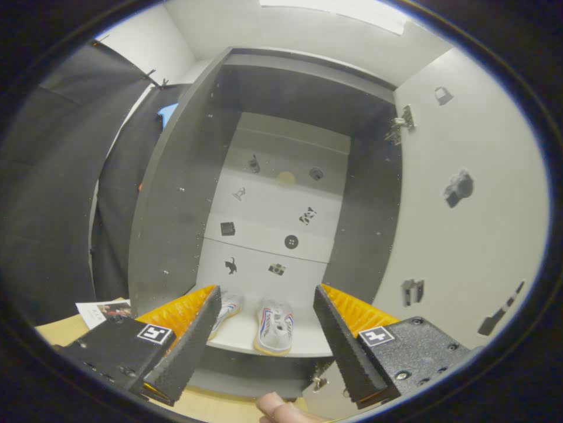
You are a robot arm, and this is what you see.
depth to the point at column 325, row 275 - 48cm
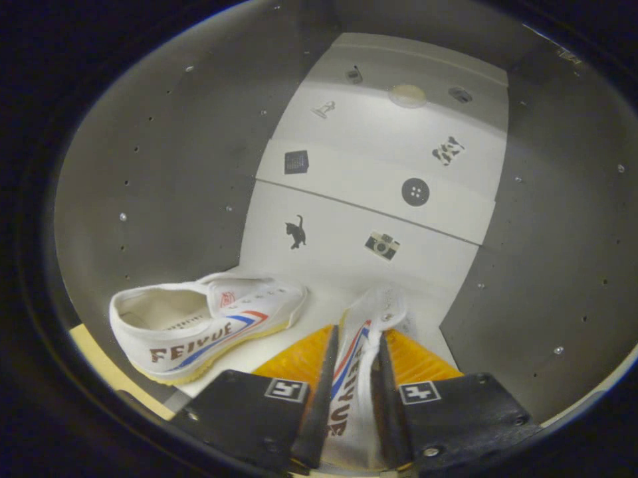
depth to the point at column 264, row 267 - 32cm
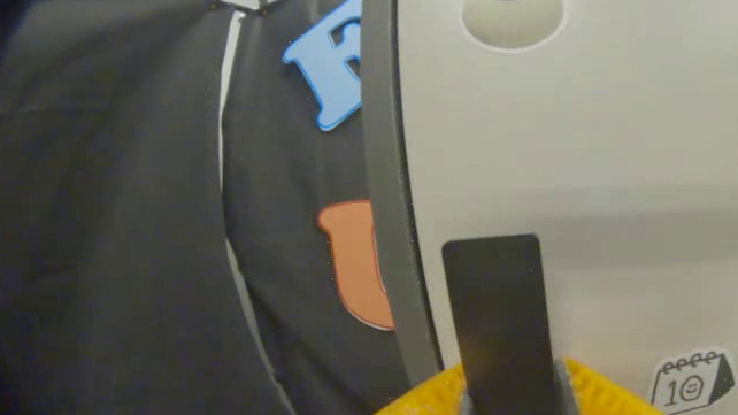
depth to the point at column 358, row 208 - 87cm
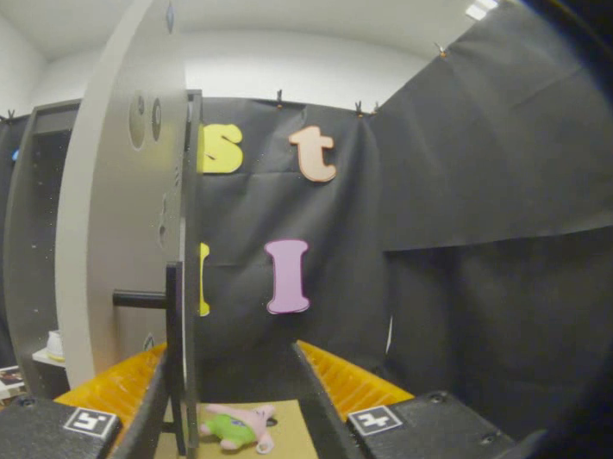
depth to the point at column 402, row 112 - 99cm
